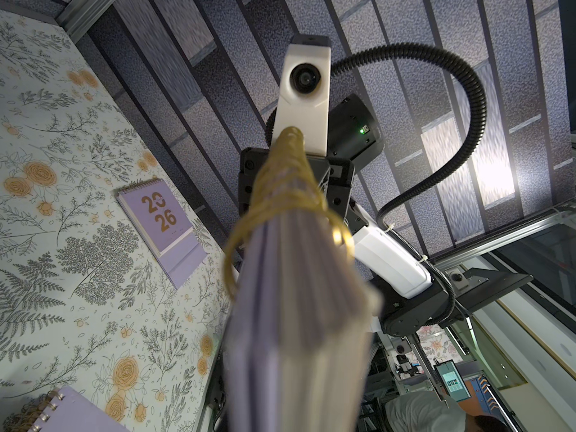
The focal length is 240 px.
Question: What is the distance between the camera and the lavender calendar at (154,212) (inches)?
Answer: ~20.9 inches

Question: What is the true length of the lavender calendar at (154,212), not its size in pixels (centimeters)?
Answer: ~21.8 centimeters

